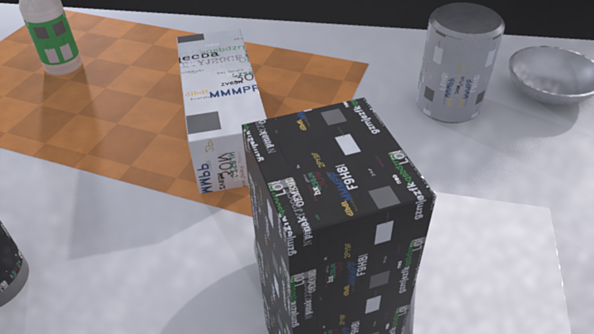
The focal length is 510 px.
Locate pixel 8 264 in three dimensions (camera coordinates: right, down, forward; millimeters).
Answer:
(-228, 77, 407)

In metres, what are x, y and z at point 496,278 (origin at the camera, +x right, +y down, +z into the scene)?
(0.154, 0.086, 0.396)

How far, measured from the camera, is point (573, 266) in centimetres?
43.1

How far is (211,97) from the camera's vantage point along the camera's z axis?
50.1 centimetres

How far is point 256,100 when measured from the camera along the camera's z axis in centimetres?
49.5

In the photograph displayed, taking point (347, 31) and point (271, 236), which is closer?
point (271, 236)

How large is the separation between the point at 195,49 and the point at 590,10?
0.754m

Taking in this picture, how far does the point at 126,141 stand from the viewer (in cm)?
56.0

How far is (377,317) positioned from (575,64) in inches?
19.18

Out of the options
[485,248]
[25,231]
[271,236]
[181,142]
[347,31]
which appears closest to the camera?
[271,236]

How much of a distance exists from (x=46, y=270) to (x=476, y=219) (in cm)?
37.1

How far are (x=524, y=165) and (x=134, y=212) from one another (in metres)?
0.388

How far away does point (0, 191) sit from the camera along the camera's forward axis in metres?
0.510

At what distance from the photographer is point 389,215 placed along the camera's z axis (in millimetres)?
221

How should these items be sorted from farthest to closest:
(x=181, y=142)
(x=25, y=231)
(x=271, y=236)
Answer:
(x=181, y=142) > (x=25, y=231) > (x=271, y=236)

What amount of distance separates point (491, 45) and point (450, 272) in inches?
9.37

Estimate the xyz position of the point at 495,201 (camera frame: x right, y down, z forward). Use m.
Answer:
(0.175, 0.031, 0.453)

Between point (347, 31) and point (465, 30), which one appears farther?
point (347, 31)

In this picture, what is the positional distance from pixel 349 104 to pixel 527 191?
30.2cm

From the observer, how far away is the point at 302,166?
23.6 centimetres

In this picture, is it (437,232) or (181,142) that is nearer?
(437,232)

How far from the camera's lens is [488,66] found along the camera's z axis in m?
0.525

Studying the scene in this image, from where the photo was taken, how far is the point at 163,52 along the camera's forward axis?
691mm
